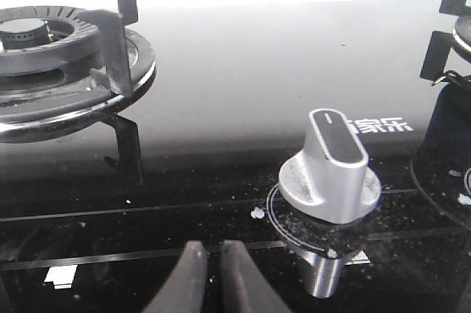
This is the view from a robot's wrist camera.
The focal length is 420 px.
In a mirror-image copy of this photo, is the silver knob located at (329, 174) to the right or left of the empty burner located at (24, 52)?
Left

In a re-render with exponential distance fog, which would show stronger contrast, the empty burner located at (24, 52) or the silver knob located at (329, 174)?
The silver knob

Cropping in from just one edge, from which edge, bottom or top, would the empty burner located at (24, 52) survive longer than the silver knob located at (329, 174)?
Bottom

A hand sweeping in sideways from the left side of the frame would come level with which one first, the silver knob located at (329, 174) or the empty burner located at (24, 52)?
The empty burner

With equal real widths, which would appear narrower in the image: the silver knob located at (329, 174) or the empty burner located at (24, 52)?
The empty burner

